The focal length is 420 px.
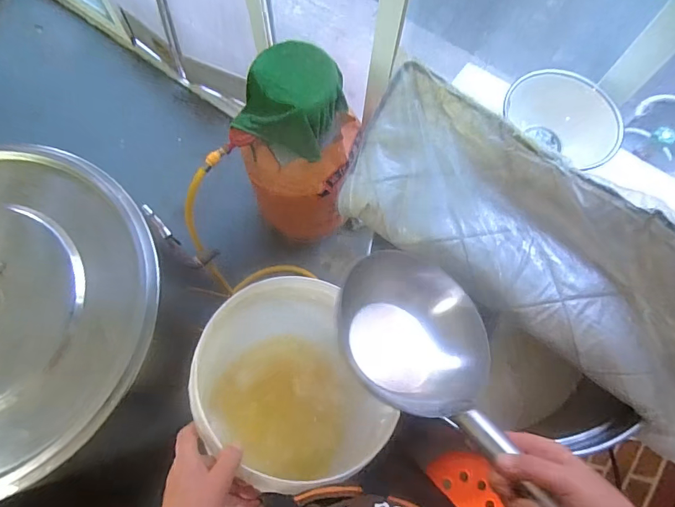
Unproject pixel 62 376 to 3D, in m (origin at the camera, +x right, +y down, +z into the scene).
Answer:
(-0.389, 0.173, 0.595)

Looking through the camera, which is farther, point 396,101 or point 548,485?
point 396,101

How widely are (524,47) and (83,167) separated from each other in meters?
0.776

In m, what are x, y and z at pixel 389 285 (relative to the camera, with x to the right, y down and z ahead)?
(0.065, 0.039, 0.521)

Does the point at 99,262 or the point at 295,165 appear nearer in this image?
the point at 99,262

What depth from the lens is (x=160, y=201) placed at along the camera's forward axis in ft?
5.115

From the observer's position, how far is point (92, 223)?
676 millimetres

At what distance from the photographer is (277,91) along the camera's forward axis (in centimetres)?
89.8

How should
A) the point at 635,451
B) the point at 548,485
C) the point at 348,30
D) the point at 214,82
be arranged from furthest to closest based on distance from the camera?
the point at 348,30 → the point at 214,82 → the point at 635,451 → the point at 548,485

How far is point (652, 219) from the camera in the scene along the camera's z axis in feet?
1.841

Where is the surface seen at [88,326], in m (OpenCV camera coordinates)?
(-0.365, 0.108, 0.617)

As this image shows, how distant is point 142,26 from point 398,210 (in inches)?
56.16

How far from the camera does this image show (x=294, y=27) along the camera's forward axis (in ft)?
6.835

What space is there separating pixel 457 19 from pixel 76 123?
1.478m

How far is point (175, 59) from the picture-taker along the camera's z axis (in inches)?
59.77

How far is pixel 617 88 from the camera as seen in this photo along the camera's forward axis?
66.6cm

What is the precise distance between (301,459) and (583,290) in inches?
19.55

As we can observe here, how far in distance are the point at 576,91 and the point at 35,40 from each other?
1957 mm

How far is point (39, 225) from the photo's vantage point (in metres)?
0.660

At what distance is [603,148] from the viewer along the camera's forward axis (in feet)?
2.188

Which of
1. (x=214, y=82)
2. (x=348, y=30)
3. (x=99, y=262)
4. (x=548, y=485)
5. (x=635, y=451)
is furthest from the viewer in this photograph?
(x=348, y=30)

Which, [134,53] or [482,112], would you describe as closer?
[482,112]

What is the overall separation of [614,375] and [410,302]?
320 millimetres
